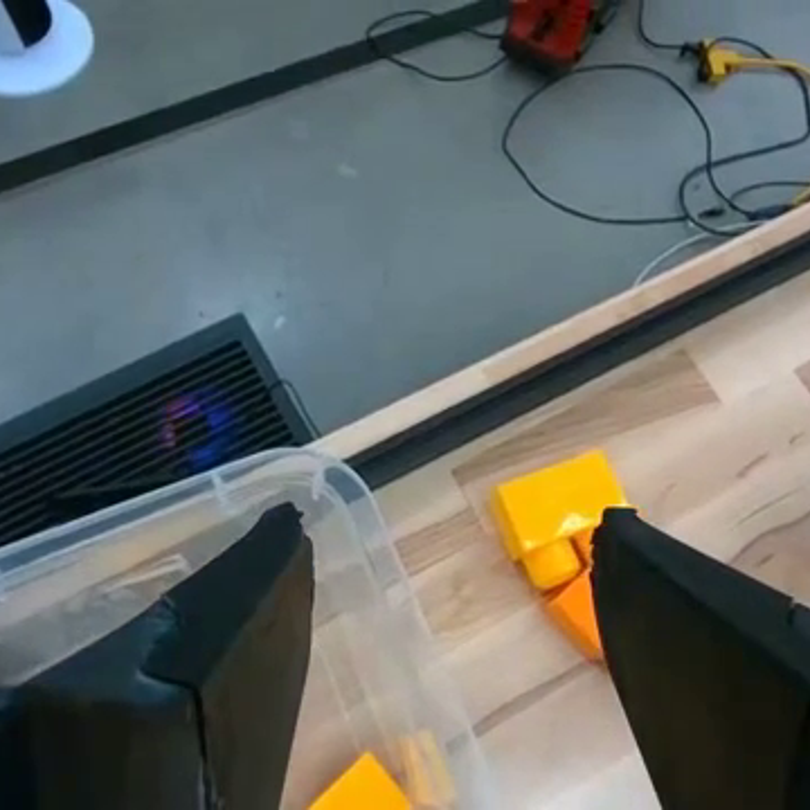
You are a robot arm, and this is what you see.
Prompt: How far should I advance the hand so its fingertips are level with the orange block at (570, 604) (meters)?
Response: 0.219

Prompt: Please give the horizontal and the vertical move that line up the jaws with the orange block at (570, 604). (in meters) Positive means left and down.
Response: -0.082, 0.163

